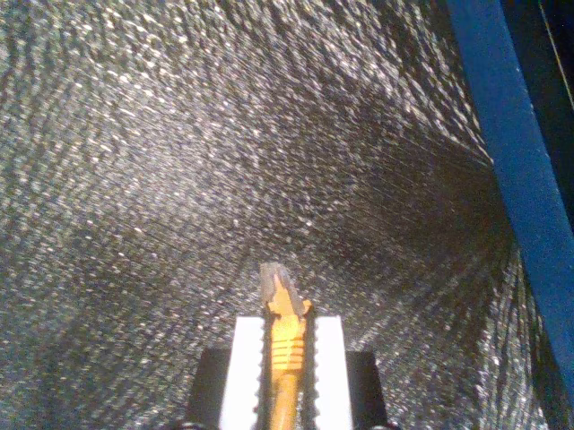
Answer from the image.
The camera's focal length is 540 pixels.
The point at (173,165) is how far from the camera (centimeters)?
35.7 centimetres
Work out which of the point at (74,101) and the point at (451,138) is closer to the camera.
The point at (74,101)
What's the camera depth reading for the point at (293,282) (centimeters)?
35.9 centimetres
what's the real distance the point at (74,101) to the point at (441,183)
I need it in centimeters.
25.5 centimetres
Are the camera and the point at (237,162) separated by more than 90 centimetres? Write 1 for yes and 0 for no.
0
